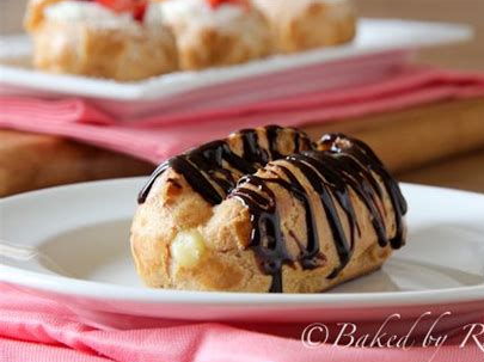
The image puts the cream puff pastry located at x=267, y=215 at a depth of 61.6 centimetres.
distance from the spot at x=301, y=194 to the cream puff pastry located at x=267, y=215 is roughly 1.8 centimetres
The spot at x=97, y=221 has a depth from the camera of 71.3 centimetres.
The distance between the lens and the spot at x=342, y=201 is 64.3 centimetres.
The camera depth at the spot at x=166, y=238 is 62.3 centimetres.
